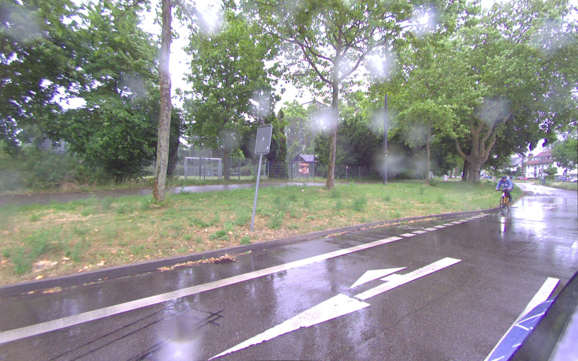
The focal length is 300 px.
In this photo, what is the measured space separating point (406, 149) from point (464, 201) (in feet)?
77.9

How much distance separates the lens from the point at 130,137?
46.1 feet

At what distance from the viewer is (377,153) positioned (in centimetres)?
3164

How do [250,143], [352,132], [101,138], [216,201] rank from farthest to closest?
[352,132]
[250,143]
[101,138]
[216,201]

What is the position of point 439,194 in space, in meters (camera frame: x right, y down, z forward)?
(8.95, 0.98, 17.38)

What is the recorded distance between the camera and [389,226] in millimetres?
9805

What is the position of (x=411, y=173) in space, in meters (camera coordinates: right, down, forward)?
(18.47, -0.47, 43.64)

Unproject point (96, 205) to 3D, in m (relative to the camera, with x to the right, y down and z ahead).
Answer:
(-4.91, 0.71, 7.79)

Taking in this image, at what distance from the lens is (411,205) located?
11.8 metres

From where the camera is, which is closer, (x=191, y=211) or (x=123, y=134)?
(x=191, y=211)

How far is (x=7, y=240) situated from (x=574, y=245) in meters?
11.1

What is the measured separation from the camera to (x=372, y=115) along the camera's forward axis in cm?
2794

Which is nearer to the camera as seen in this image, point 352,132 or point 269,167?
point 269,167

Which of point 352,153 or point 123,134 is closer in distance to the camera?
point 123,134

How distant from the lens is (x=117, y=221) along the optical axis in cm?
656

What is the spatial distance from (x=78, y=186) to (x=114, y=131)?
2755 mm

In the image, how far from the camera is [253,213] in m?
7.56

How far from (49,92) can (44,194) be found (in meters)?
5.86

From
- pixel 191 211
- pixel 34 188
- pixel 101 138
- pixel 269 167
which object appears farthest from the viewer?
pixel 269 167

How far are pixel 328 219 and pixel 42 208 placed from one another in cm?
735

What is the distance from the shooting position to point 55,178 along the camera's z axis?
1200 centimetres

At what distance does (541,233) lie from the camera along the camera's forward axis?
7.95 metres

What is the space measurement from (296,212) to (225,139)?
12028mm
